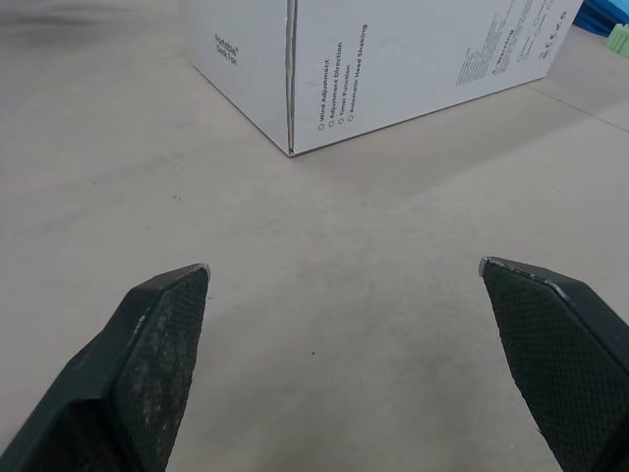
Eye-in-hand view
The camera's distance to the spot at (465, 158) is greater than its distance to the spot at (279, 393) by 4.0 inches.
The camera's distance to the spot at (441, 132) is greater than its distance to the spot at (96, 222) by 2.8 inches.
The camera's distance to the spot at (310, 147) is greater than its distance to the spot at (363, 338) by 3.0 inches.
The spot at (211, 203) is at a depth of 7.4 inches.
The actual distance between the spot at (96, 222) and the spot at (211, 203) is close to 2.0 inches.
